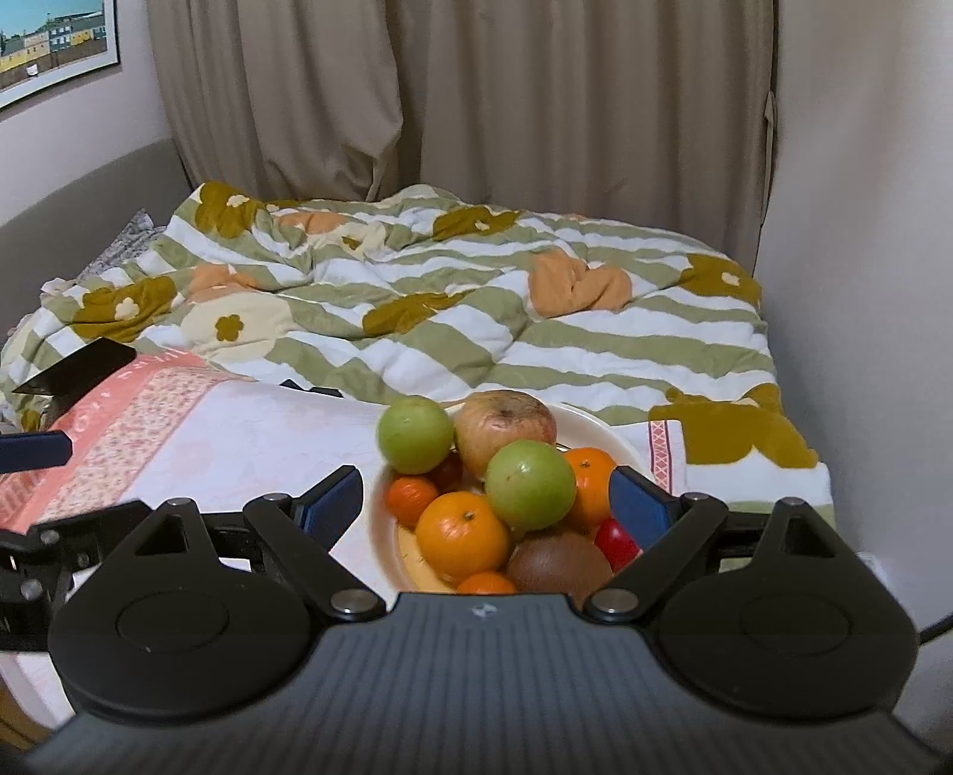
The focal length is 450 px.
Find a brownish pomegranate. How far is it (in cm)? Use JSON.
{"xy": [507, 427], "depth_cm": 29.1}
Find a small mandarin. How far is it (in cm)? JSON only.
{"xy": [410, 499], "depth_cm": 28.6}
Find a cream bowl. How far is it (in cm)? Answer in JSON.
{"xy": [602, 427], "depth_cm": 32.9}
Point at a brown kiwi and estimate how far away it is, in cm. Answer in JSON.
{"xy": [560, 564], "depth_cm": 23.7}
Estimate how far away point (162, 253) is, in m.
1.02
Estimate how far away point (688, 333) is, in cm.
75.9
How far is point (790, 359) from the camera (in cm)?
87.5
